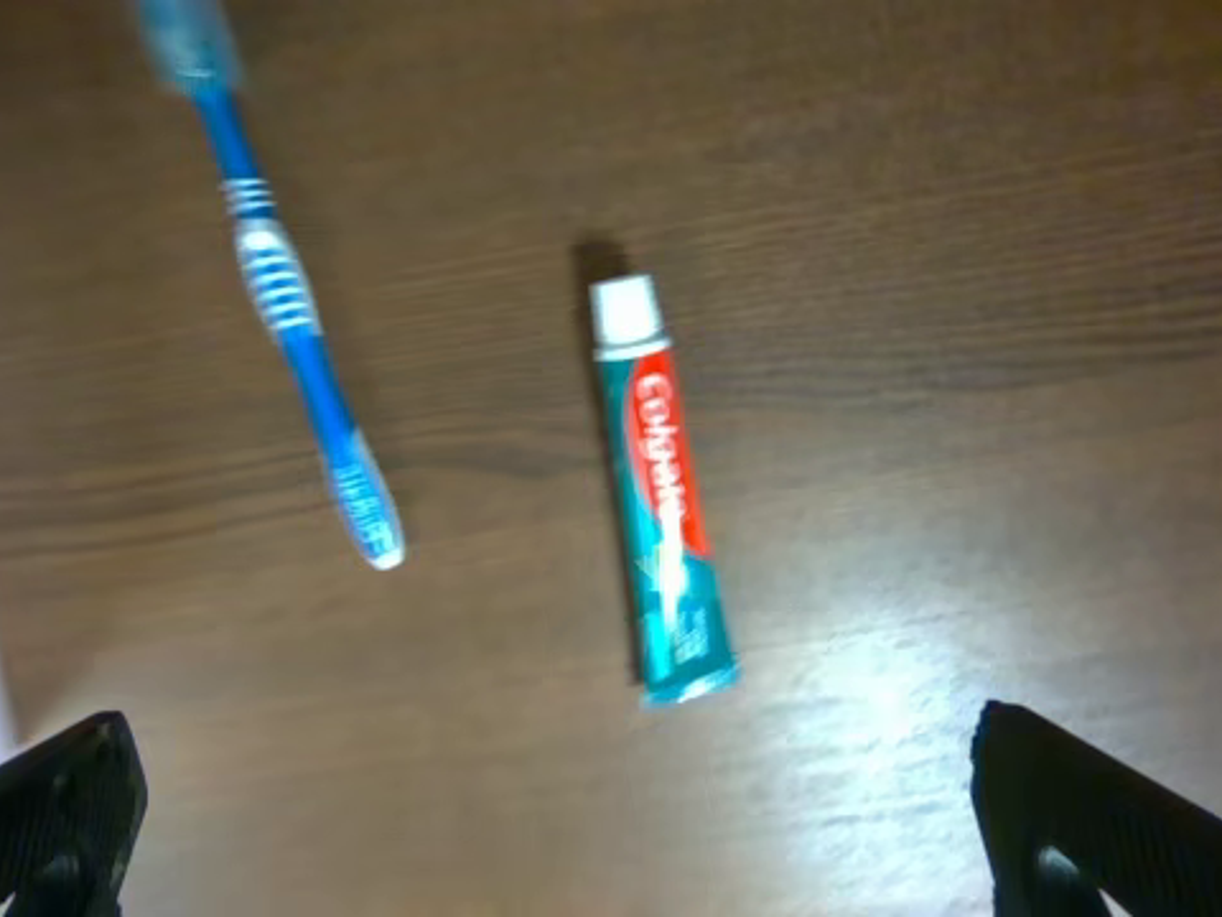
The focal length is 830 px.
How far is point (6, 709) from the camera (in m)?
0.30
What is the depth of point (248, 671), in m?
0.29
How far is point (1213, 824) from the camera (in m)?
0.07
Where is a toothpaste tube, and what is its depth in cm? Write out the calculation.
Location: (686, 658)
Edge pixels: (632, 275), (693, 697)
Apparent size = sqrt((693 - 632)^2 + (697 - 275)^2) = 426 px
Actual size: about 14.4 cm
Depth = focal length * actual size / apparent size = 830 * 14.4 / 426 = 28.1 cm
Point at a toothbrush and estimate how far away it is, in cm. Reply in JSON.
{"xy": [357, 482], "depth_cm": 26.6}
